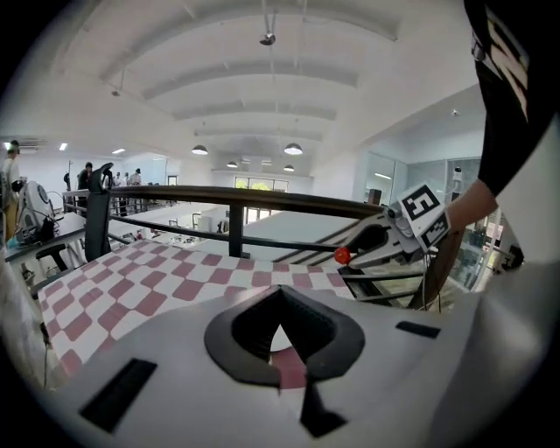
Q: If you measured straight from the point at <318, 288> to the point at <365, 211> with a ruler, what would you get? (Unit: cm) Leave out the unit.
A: 42
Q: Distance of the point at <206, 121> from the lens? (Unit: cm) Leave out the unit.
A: 404
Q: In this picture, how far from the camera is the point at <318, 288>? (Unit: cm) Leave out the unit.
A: 44
